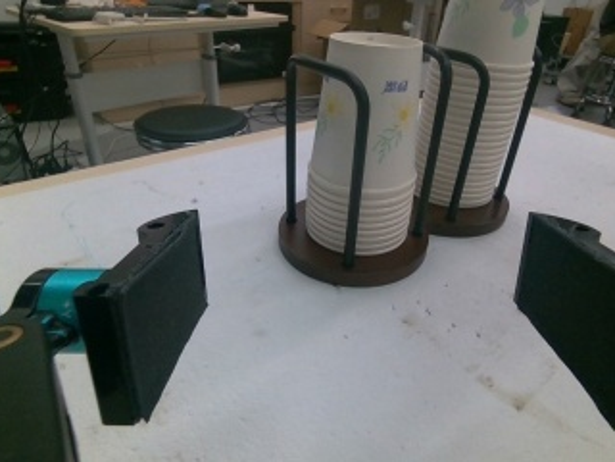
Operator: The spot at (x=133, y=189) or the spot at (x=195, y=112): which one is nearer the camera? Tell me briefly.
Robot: The nearer one is the spot at (x=133, y=189).
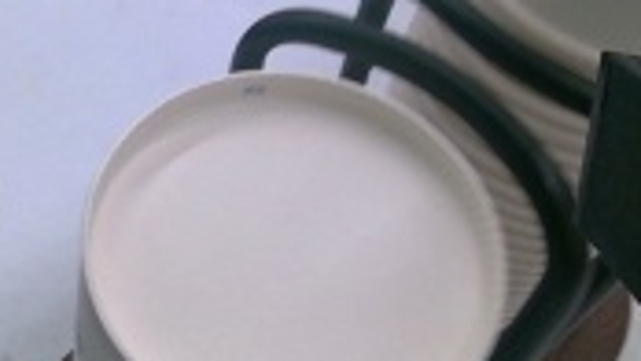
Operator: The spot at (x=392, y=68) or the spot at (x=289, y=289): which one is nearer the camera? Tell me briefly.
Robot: The nearer one is the spot at (x=289, y=289).
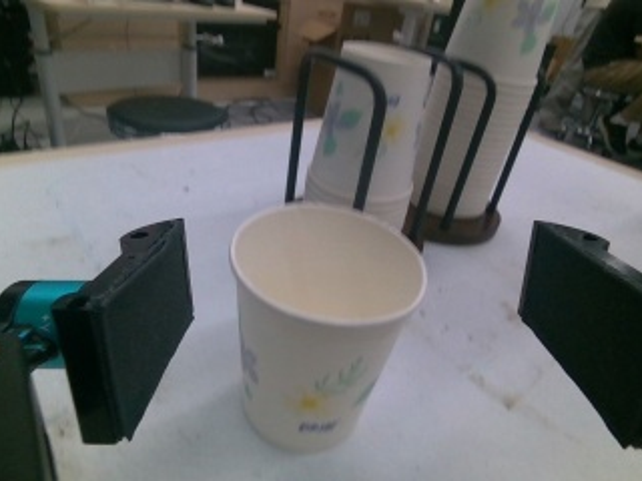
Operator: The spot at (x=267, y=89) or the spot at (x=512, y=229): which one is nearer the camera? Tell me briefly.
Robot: The nearer one is the spot at (x=512, y=229).
